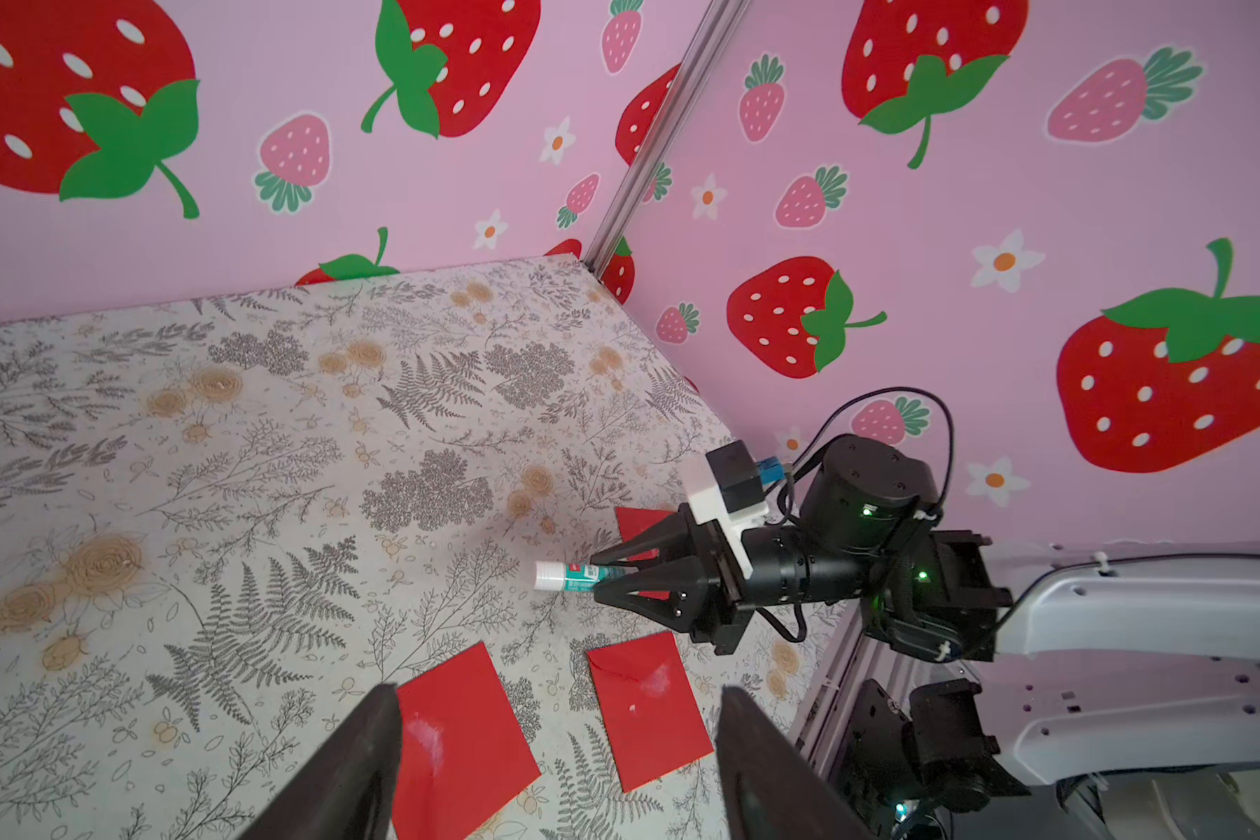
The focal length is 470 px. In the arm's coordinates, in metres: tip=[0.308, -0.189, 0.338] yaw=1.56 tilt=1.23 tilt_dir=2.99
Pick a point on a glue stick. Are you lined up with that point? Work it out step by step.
Glue stick: at (558, 575)
Where the gripper would land if it went straight down: (391, 830)
Gap right in the picture ≈ 0.076 m
Gap up in the picture ≈ 0.137 m
Picture right, in the arm's axes = (cos(yaw), sin(yaw)) = (cos(1.56), sin(1.56)) = (0.011, 1.000)
Picture up, in the arm's axes = (-sin(yaw), cos(yaw)) = (-1.000, 0.011)
Move = gap right × picture right + gap up × picture up = 0.076 × (0.011, 1.000) + 0.137 × (-1.000, 0.011) = (-0.136, 0.078) m
Target = tip + move = (0.308, -0.189) + (-0.136, 0.078) = (0.172, -0.111) m
Distance to move = √((-0.136)² + 0.078²) = 0.157 m
Lined up (within 0.02 m)? 0.157 ≥ 0.02, so no
